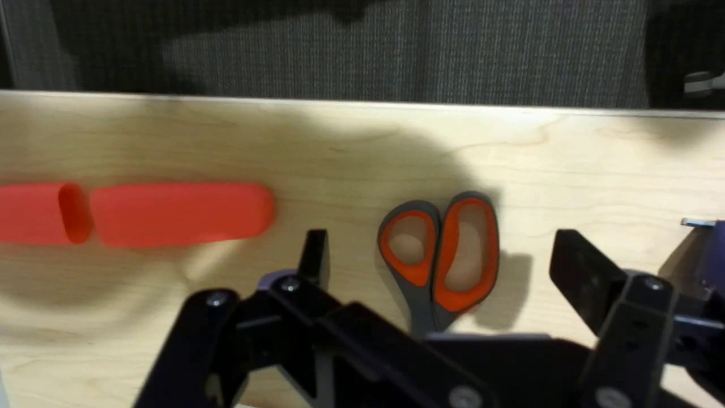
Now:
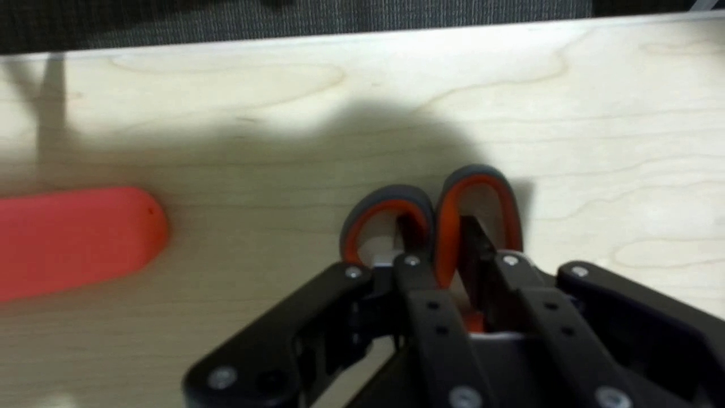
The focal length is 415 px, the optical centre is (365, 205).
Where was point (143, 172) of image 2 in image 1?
[264, 175]
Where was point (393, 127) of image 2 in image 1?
[427, 164]
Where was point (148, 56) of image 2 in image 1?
[278, 104]
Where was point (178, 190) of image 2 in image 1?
[284, 188]
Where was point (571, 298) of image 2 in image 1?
on the gripper
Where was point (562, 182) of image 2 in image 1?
[538, 212]
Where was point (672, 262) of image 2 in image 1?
hidden
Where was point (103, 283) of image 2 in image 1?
[228, 242]
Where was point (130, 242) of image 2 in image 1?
[255, 218]
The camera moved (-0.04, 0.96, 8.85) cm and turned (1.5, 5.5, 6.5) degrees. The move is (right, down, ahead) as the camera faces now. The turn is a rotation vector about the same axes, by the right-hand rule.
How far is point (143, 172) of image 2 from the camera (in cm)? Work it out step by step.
Match in image 1: (264, 175)
Lens distortion: small
Without the rotation = (264, 175) rotated by (-1.5, -5.5, -6.5) degrees = (219, 199)
Parallax in x = 219 − 143 = 76 px
Pixels from centre = 219 − 365 = -146 px
Depth = (focal length × move right − pixels from centre × move ahead) / parallax = (415 × (-0.04) − (-146) × 8.85) / 76 = (-16.6 − (-1292.1)) / 76 = 1275.5 / 76 = 16.8 cm
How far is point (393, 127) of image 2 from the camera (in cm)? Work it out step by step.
Match in image 1: (427, 164)
Lens distortion: small
Without the rotation = (427, 164) rotated by (-1.5, -5.5, -6.5) degrees = (382, 171)
Parallax in y = 171 − 127 = 44 px
Pixels from centre = 171 − 205 = -34 px
Depth = (focal length × move down − pixels from centre × move ahead) / parallax = (415 × 0.96 − (-34) × 8.85) / 44 = (398.4 − (-300.9)) / 44 = 699.3 / 44 = 15.9 cm
